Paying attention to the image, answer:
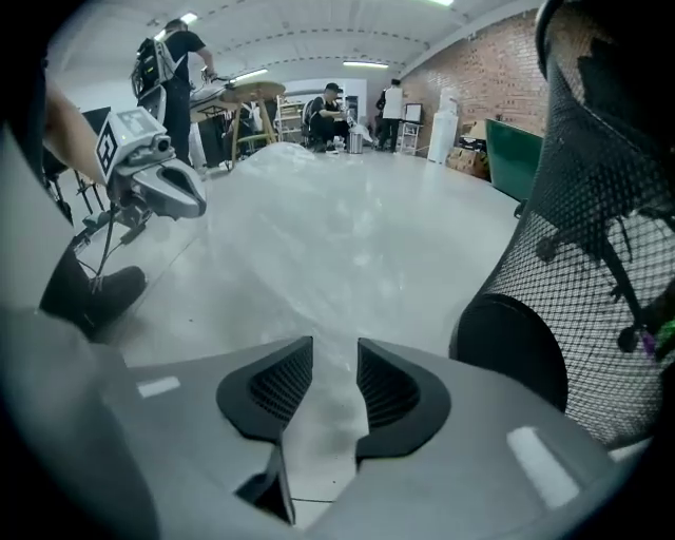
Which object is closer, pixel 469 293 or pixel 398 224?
pixel 469 293

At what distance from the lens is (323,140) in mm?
2111

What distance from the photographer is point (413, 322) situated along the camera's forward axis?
0.172 metres

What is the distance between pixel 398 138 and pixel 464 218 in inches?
164.88

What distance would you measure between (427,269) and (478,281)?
0.304ft

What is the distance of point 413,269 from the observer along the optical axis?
0.784ft

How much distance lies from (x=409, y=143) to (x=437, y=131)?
4.992ft

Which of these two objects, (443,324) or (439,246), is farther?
(439,246)

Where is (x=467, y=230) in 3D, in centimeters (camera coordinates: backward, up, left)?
(-33.7, 8.9, -33.9)

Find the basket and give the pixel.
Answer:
(591, 285)

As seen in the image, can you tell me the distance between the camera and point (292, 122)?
3.768 meters

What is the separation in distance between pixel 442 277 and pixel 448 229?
18.9 centimetres

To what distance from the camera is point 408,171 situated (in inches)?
38.34

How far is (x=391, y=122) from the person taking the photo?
9.174 ft

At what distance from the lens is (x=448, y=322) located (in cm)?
16.8

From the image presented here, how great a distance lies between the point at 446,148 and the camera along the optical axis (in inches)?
73.56

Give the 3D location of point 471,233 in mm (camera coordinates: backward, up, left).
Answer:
(-326, 79, -342)

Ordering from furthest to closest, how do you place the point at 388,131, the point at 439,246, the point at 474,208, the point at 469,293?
the point at 388,131 → the point at 474,208 → the point at 439,246 → the point at 469,293
